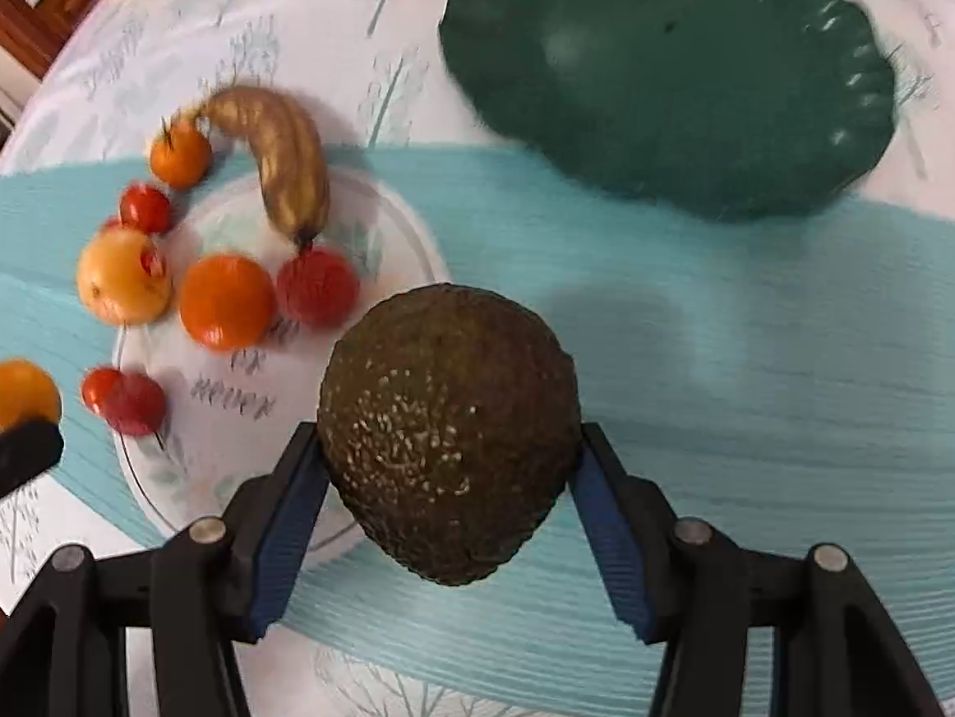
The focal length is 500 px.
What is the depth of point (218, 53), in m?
0.326
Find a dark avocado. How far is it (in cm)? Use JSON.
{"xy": [446, 425], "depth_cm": 9.0}
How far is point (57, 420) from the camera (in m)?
0.129
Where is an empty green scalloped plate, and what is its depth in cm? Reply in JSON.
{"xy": [668, 62], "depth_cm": 21.0}
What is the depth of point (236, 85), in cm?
25.1
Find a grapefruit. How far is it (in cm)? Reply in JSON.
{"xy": [121, 276], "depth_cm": 21.2}
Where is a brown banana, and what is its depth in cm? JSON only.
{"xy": [281, 163], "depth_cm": 20.7}
